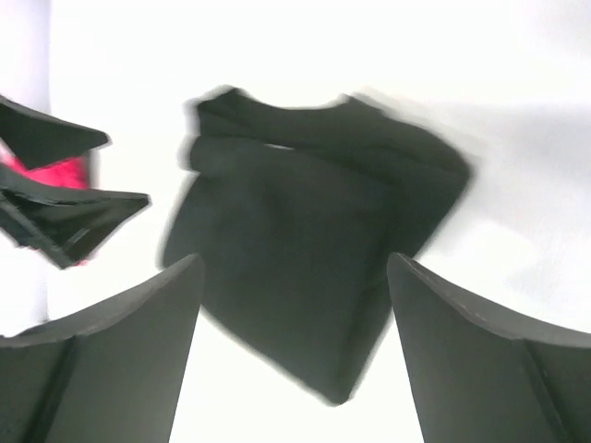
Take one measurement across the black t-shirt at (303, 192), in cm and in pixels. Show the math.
Real span: about 25.3 cm
Edges: (228, 329), (356, 98)
Span in the image = sqrt((356 - 228)^2 + (329 - 98)^2) = 264 px
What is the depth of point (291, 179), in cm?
30.7
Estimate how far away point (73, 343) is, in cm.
6.3
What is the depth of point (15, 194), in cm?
24.3
